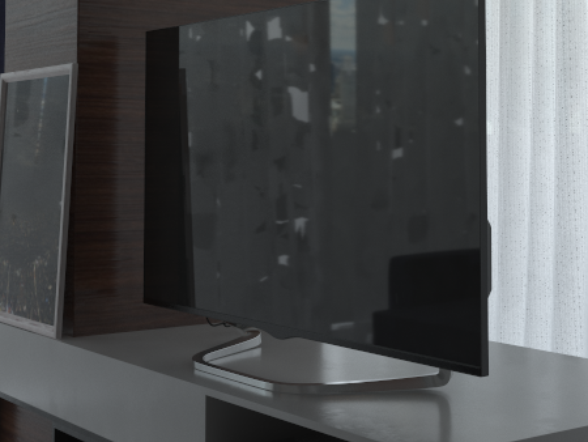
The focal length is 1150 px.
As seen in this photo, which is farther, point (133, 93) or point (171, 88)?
point (133, 93)

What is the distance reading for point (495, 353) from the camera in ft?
9.03

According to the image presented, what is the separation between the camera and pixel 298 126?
2.44 m

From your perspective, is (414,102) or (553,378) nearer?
(414,102)

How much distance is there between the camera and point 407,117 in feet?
7.06

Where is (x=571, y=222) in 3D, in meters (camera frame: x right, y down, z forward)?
(0.86, 0.00, 3.59)

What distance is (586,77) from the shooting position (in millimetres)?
3545

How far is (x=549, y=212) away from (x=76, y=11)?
1.65 m

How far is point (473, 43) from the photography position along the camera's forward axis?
2.00 meters

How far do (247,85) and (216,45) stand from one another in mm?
171

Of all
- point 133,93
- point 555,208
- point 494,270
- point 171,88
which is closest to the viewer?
point 171,88

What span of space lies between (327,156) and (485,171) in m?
0.45

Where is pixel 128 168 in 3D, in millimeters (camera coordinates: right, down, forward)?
(-439, -142, 3083)

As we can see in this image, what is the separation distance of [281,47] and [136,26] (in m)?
0.73

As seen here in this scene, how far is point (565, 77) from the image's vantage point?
3548mm

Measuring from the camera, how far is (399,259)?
7.18 ft

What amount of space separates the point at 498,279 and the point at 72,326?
1.47 meters

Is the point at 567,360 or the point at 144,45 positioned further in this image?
the point at 144,45

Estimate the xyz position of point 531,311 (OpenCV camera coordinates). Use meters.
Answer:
(0.76, 0.29, 3.74)

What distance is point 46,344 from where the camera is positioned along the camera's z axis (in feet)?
9.92

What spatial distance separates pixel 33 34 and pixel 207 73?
0.72m

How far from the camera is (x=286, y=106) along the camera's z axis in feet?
8.11

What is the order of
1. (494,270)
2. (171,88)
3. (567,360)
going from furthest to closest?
(494,270) > (171,88) > (567,360)
